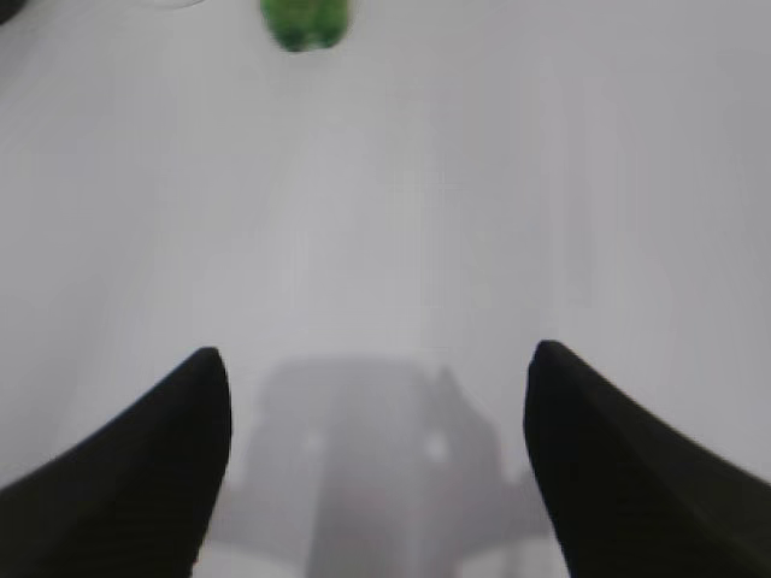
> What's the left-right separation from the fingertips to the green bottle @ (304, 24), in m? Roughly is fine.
Roughly 0.04 m left for the green bottle @ (304, 24).
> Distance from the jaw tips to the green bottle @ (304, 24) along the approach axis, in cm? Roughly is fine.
Estimated 30 cm.
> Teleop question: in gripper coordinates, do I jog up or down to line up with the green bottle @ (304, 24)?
To aim directly at the green bottle @ (304, 24), the end effector must shift, in its own frame, up.
